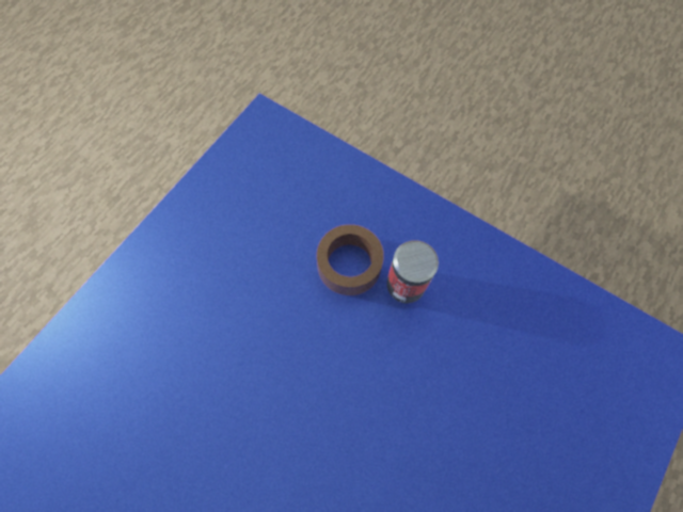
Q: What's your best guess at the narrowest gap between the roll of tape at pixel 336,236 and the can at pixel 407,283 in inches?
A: 0.6 in
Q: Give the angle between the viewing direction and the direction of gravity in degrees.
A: 21 degrees
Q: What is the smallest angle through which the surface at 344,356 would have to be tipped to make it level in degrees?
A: 0 degrees
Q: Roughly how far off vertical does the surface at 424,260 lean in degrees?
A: 90 degrees
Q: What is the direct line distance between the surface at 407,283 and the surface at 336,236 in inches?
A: 6.1 in
